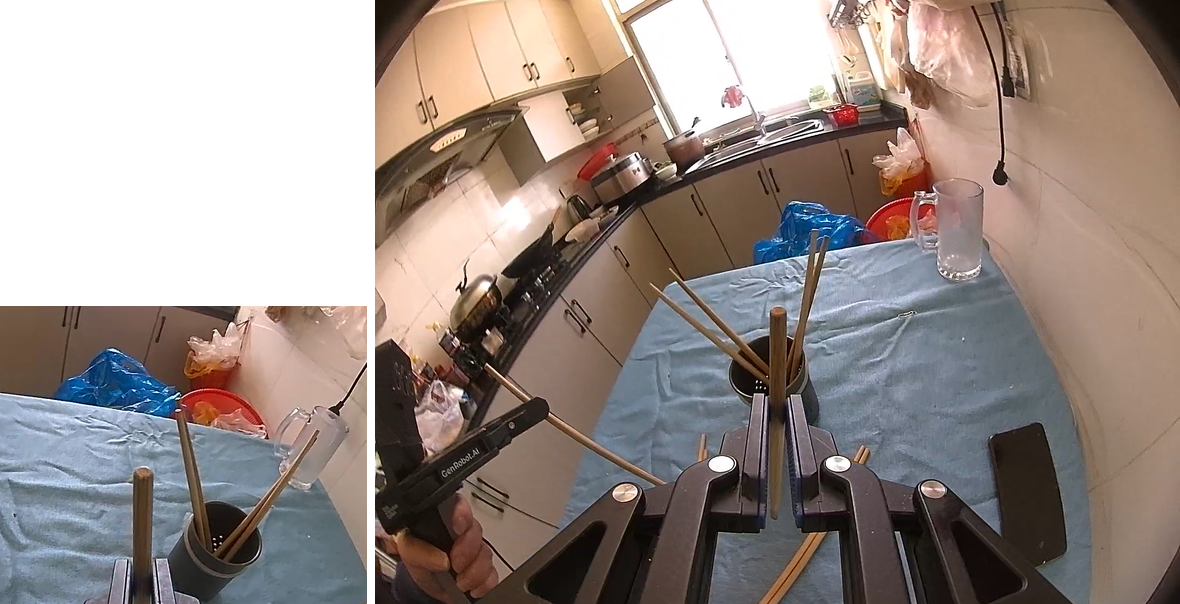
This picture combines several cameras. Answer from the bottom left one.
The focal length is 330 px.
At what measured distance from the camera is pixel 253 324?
125.2cm

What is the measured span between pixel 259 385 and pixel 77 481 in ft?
3.010

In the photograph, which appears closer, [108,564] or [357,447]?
[108,564]

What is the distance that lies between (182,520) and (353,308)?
64.1cm

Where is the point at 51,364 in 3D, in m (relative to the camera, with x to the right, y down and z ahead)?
(-0.588, -0.423, 1.387)

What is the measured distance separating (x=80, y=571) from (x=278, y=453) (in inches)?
17.09

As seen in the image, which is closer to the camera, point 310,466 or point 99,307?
point 310,466

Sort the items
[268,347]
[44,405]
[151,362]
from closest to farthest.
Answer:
1. [44,405]
2. [268,347]
3. [151,362]

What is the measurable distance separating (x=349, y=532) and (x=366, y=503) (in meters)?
0.084

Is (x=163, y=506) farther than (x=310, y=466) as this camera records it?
No

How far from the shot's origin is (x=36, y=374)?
1.397 metres

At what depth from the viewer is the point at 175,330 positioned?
4.642ft

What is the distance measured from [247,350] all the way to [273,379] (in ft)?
0.846

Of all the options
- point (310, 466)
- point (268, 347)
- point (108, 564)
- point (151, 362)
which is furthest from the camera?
point (151, 362)

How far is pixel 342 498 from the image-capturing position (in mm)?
758

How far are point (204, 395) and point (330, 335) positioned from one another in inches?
17.41

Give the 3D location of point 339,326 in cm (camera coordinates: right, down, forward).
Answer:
(37.5, -30.6, 67.9)

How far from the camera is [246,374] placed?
128.6 cm

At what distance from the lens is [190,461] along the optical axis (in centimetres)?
28.1

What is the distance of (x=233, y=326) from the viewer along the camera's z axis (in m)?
1.220

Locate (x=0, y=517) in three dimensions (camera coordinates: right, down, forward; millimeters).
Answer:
(-216, 72, 344)

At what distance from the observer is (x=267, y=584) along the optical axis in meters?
0.414

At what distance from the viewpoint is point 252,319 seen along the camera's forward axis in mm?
1266
